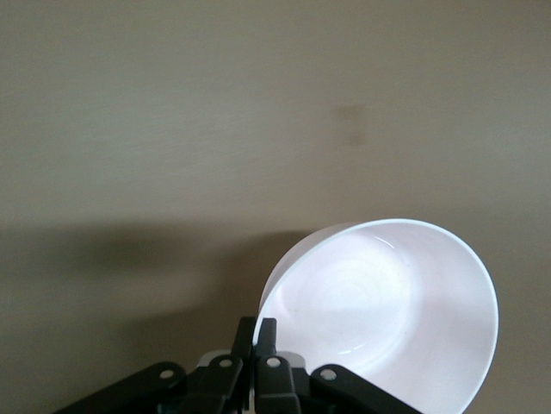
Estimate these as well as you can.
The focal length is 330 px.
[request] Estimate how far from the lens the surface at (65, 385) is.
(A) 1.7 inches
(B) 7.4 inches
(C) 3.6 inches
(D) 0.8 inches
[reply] (B) 7.4 inches
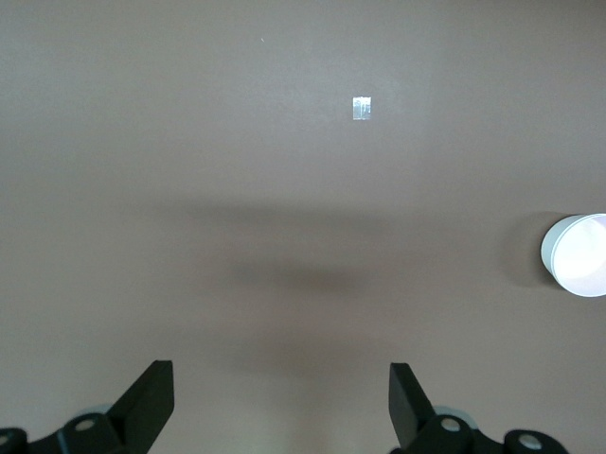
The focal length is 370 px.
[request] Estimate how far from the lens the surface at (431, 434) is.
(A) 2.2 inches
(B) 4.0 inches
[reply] (B) 4.0 inches
